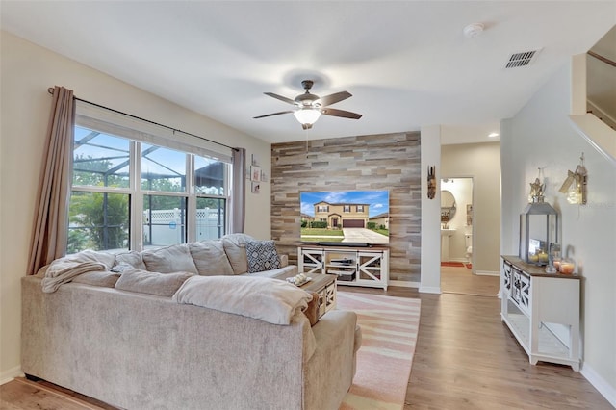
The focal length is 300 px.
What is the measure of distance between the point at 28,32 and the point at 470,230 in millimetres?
8163

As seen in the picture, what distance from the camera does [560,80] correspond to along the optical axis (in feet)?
9.02

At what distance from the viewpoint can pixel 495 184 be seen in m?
6.01

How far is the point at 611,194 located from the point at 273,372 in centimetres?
251

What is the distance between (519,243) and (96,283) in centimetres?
439

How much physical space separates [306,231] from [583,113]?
13.4 feet

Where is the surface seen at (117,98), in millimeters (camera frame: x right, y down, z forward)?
(-1892, -1059, 3020)

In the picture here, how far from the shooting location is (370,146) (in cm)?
532

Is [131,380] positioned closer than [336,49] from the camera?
Yes

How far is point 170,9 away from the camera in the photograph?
1.96 metres

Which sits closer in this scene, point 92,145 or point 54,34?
point 54,34

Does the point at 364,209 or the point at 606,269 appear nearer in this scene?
the point at 606,269

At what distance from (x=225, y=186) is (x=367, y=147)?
8.23 feet

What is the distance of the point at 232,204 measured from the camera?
189 inches

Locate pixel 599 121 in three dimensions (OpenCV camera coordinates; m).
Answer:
(2.24, -0.64, 2.34)

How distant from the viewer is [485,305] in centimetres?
408

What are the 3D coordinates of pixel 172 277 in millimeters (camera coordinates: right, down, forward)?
(-793, 426, 1779)

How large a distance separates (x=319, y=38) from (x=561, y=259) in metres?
2.78

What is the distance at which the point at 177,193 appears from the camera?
3910mm

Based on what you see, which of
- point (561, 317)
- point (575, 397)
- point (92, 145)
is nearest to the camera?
point (575, 397)

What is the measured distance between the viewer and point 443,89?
323cm

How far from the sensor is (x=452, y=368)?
8.02 ft

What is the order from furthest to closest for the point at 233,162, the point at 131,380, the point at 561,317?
the point at 233,162 > the point at 561,317 > the point at 131,380
